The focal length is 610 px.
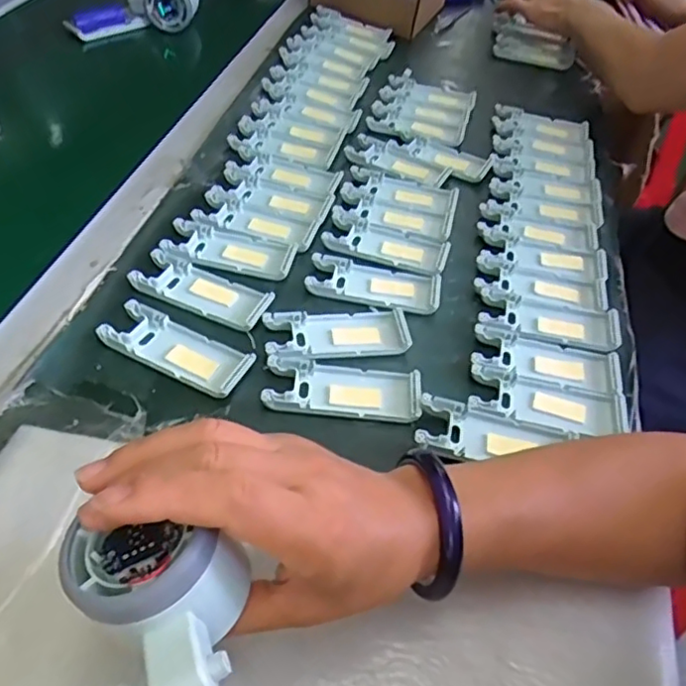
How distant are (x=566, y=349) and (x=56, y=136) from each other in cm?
149.0

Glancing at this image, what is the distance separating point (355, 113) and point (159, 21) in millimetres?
311

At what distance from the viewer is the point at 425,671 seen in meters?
0.293

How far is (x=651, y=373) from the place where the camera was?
0.652 meters

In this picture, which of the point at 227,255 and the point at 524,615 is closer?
the point at 524,615

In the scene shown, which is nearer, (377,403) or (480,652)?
(480,652)

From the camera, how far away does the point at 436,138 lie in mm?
652

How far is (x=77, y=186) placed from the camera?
1.595 metres

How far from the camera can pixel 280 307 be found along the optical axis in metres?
0.464

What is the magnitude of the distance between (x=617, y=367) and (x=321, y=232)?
0.257m

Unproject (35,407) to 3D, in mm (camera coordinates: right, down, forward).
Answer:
(-191, 40, 381)

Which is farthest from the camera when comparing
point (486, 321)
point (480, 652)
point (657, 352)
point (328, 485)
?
point (657, 352)

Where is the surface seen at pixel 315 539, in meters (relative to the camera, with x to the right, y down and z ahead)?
(-0.010, 0.072, 0.224)

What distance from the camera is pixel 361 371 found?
43.1 cm

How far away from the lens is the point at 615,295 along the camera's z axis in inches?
19.65

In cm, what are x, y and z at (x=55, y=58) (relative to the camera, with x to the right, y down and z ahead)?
(-68.8, -67.8, 146.7)

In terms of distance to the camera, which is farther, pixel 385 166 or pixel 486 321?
pixel 385 166

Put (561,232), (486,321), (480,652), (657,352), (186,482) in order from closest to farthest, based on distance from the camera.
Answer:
(186,482) < (480,652) < (486,321) < (561,232) < (657,352)

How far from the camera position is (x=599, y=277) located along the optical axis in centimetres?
51.0

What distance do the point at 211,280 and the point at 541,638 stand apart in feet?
1.087

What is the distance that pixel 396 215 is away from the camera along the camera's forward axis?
0.559 m

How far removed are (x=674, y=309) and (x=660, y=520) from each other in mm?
396

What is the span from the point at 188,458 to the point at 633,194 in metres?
1.053
